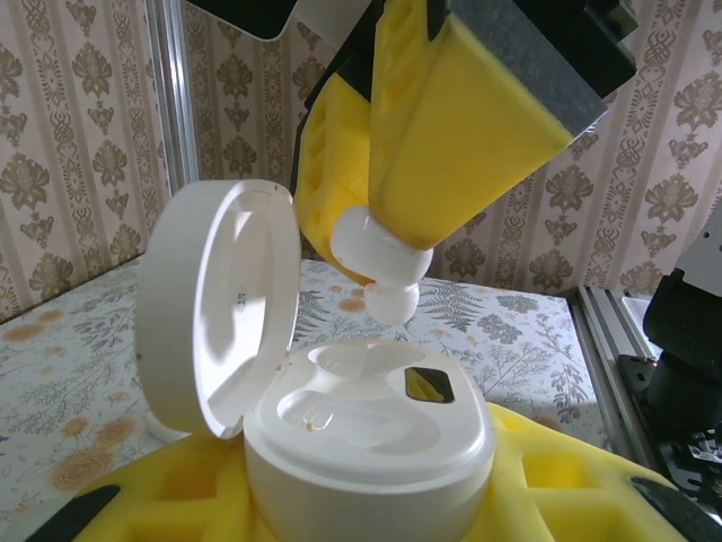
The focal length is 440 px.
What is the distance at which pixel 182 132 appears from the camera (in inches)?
31.02

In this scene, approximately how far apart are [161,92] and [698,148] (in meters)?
0.847

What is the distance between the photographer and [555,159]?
0.661 meters

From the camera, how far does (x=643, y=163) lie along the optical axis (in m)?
0.631

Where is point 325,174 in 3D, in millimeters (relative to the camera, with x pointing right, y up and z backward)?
(-10, 24, -109)

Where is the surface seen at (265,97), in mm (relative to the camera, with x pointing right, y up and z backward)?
(-169, 297, -747)

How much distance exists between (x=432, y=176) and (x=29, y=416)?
0.485 m

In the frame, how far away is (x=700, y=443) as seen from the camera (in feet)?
1.298

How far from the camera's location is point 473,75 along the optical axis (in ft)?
0.256

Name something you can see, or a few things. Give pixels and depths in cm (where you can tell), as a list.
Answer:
- white charging case (372,440): 6.0 cm
- lid (214,305)
- small white earbud (386,282): 9.1 cm

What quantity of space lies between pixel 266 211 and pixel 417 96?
0.119ft

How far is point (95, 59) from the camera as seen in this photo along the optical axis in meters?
0.636

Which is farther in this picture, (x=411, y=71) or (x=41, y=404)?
(x=41, y=404)

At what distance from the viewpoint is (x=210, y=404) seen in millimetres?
68

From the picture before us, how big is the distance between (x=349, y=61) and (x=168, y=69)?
0.747 metres

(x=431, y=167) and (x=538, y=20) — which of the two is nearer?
(x=431, y=167)

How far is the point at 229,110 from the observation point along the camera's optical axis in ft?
2.538

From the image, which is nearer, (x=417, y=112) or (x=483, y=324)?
(x=417, y=112)
